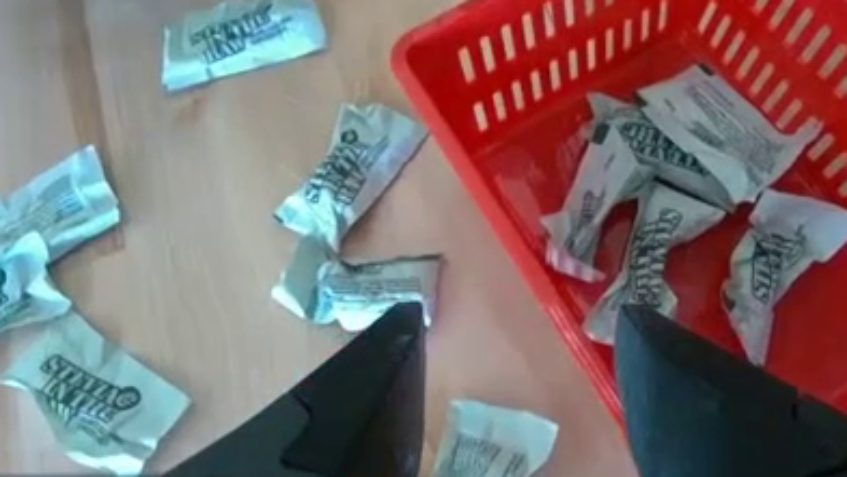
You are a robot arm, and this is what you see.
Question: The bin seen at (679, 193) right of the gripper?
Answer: yes

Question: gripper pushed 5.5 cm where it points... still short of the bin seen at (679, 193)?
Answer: yes

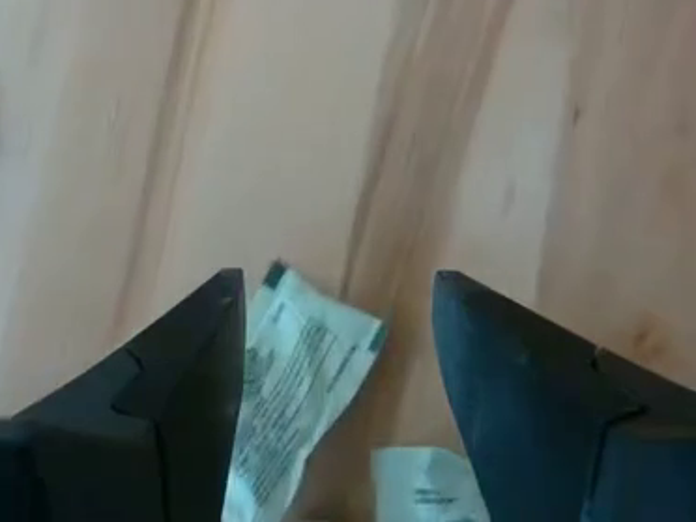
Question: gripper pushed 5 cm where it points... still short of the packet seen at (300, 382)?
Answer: no

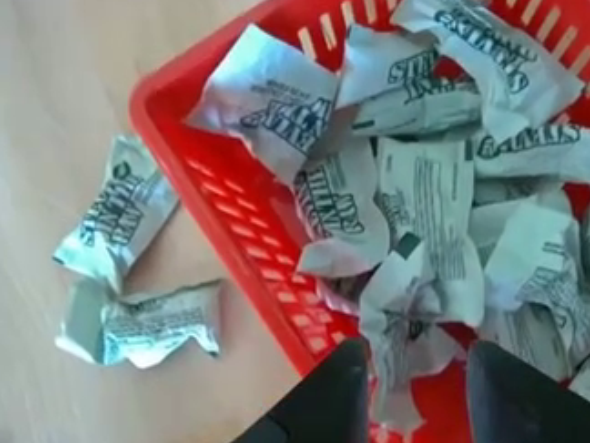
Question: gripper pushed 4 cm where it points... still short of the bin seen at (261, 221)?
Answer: yes

